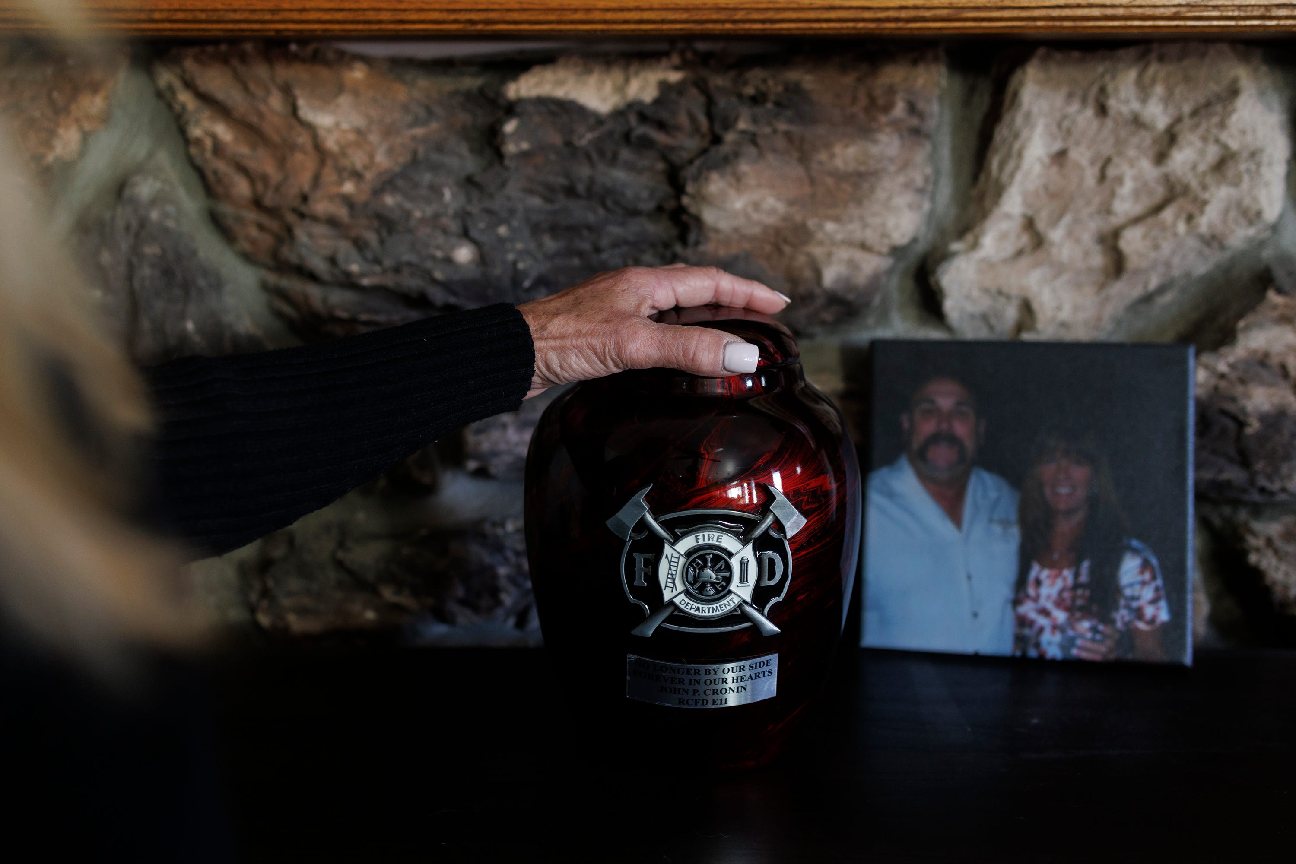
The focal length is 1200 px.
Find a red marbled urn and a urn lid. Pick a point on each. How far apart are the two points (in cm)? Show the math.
Red marbled urn: pixel (694, 549), depth ≈ 61.7 cm
Urn lid: pixel (741, 327), depth ≈ 66.7 cm
Difference across the image ≈ 12.3 cm
Depth difference = 66.7 − 61.7 = 5.0 cm
Straight-line distance = √(difference across the image² + depth difference²) = √(12.3² + 5.0²) = 13.3 cm
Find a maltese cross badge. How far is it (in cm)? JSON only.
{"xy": [706, 564], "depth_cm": 61.8}
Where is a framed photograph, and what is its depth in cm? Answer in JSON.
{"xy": [1030, 501], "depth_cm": 79.1}
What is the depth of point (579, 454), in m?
0.65
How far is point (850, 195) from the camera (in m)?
0.81
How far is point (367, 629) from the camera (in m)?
0.89
